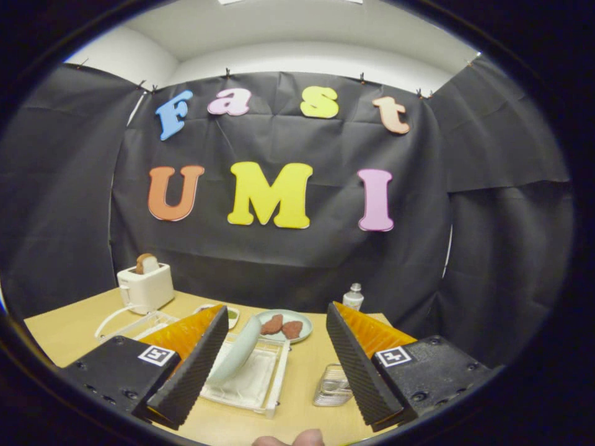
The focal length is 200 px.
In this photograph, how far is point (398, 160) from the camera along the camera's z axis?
2.653ft

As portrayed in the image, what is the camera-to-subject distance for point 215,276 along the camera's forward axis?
0.820 metres

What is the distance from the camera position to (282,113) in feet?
2.693

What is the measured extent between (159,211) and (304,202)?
2.283 ft

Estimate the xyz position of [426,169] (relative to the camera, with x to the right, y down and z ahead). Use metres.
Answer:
(0.650, -0.307, 0.806)

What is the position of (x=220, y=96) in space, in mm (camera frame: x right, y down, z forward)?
(-396, -794, 808)

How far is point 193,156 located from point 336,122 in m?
0.705

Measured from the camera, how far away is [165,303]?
58.5 centimetres

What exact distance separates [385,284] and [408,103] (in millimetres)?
1149

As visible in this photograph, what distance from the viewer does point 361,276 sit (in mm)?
822

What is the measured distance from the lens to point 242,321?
1.900 feet

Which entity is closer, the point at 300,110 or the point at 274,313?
the point at 274,313

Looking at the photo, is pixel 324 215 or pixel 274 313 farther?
pixel 324 215

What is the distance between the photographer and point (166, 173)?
80.3 centimetres

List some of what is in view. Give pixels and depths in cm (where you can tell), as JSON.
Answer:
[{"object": "pale green plate", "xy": [243, 348]}, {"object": "white dish rack", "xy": [258, 391]}, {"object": "wooden table", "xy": [306, 378]}, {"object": "white toaster", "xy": [146, 287], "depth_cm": 47.7}, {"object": "small white bottle", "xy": [353, 297], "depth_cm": 52.0}, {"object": "clear basket", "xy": [333, 386]}]

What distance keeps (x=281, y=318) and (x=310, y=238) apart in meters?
0.384

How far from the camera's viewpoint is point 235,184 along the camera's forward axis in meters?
0.819
